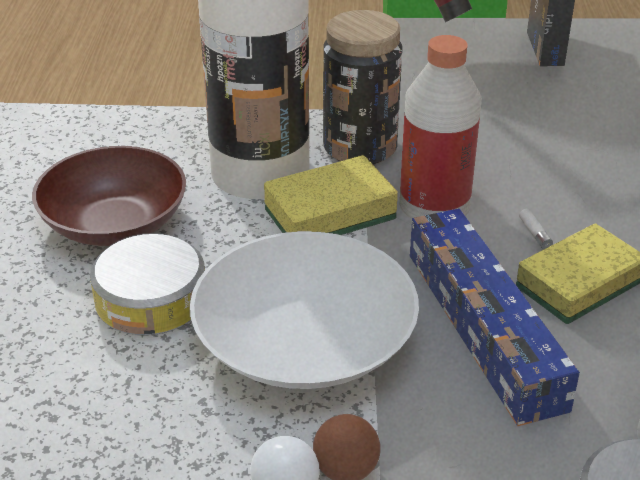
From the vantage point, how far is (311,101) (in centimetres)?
233.7

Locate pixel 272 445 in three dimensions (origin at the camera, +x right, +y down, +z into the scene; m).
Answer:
(-0.029, 0.125, 0.653)

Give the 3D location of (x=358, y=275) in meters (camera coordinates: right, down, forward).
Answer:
(0.029, 0.027, 0.814)

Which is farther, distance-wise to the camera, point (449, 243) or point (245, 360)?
point (449, 243)

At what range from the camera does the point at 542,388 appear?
70.2 centimetres

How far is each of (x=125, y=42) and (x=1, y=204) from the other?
1.702 m

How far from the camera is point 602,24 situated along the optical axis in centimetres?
118.5

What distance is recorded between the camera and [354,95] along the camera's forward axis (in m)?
0.914

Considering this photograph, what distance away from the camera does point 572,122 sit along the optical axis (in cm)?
102.3

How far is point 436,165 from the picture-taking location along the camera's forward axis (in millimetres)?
858

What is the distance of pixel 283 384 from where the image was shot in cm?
70.5

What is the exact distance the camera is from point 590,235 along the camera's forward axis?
84.3 centimetres

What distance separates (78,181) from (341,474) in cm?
39.0

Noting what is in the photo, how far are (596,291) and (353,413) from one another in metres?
0.211

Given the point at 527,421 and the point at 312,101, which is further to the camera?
the point at 312,101

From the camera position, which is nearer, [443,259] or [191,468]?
[191,468]

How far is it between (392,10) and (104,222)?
1290mm
